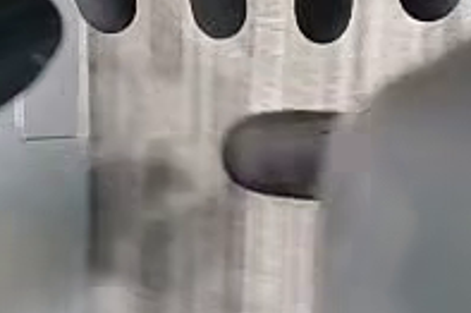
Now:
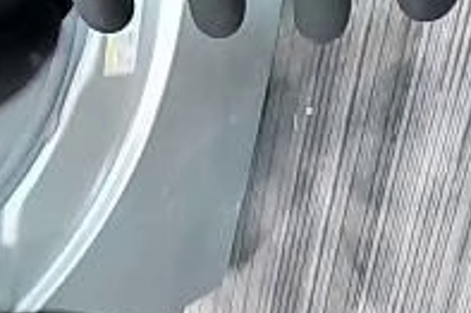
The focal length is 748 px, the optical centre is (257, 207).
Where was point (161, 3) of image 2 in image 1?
out of view
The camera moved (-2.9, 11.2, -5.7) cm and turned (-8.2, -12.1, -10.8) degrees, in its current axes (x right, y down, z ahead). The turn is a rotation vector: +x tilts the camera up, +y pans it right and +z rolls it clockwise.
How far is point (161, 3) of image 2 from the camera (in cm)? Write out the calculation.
Match in image 1: out of view, so can't triangulate
Depth by eye ≈ 44.0 cm
